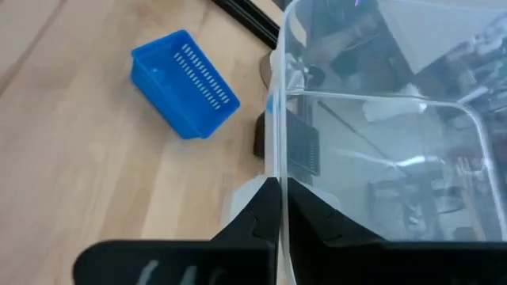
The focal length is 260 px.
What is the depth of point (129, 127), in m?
0.355
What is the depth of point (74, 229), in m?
0.279
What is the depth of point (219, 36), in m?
0.538
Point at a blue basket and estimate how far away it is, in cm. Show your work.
Position in the image: (180, 82)
Edge pixels: (154, 105), (210, 63)
Apparent span = √((210 − 154)² + (105 − 63)²) = 70 px
Physical span ≈ 11.5 cm
Distance = focal length × physical span / apparent span = 260 × 11.5 / 70 = 42.7 cm
